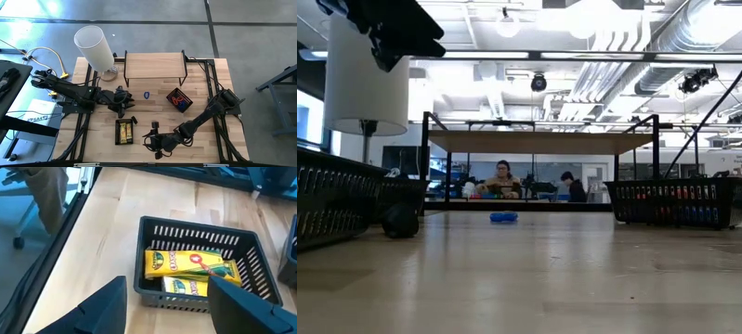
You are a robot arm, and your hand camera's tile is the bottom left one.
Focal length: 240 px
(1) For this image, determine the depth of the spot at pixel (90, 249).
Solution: 12.9 in.
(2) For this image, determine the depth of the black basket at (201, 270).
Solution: 11.2 in.
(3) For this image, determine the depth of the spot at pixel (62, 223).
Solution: 13.8 in.
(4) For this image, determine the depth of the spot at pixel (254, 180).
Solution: 18.7 in.
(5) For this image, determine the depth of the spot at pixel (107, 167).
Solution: 18.4 in.
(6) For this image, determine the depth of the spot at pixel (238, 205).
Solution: 17.7 in.
